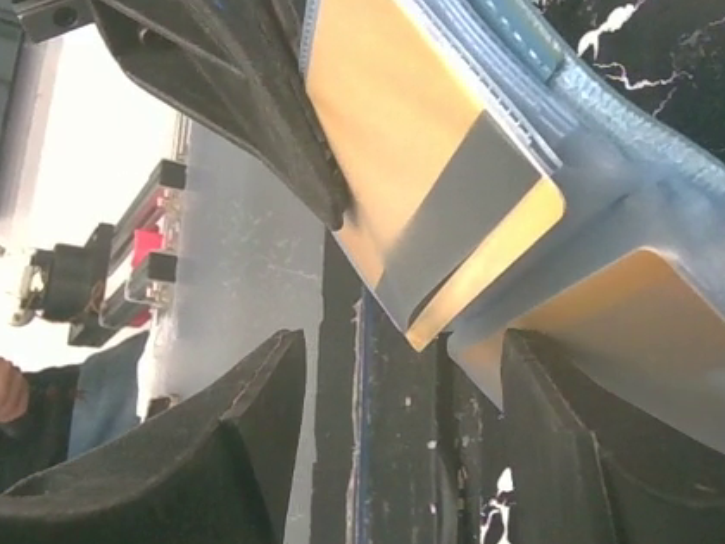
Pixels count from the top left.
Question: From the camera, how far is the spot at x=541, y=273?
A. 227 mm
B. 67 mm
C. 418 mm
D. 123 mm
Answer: D

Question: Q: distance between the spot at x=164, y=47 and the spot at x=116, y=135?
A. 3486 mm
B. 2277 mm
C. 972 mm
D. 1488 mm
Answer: B

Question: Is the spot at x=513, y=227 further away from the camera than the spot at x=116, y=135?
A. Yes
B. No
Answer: B

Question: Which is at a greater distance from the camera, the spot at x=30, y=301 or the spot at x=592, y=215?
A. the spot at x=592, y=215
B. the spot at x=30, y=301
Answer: B

